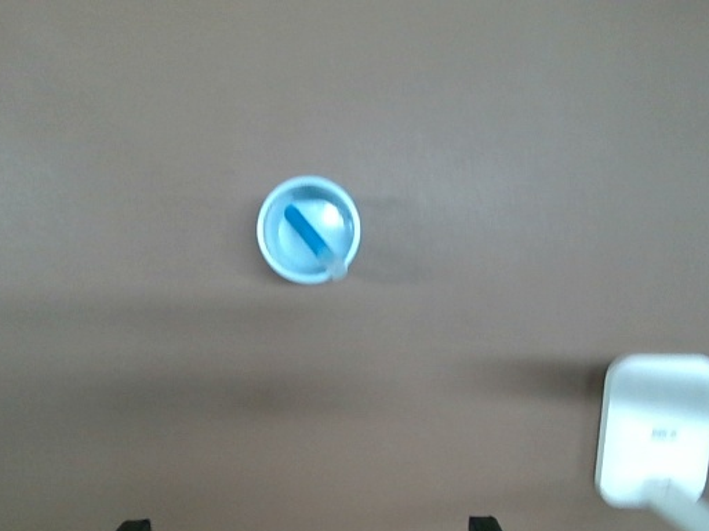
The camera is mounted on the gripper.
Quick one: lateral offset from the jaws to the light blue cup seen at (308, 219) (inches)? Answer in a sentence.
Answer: For the fingers to line up with the light blue cup seen at (308, 219), the hand should shift 1.0 in left.
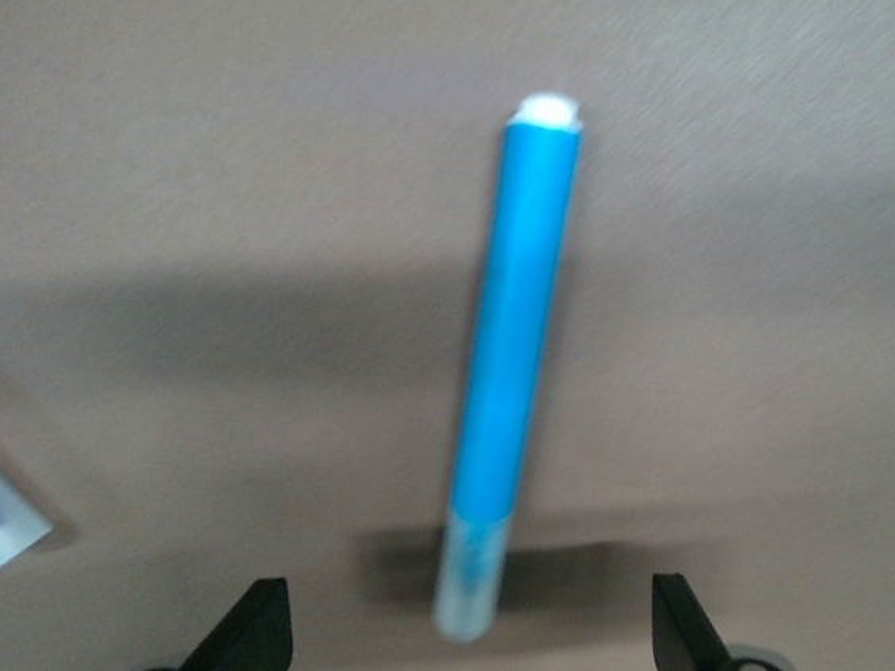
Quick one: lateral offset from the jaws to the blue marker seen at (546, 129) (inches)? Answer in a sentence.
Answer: For the fingers to line up with the blue marker seen at (546, 129), the hand should shift 0.7 in right.
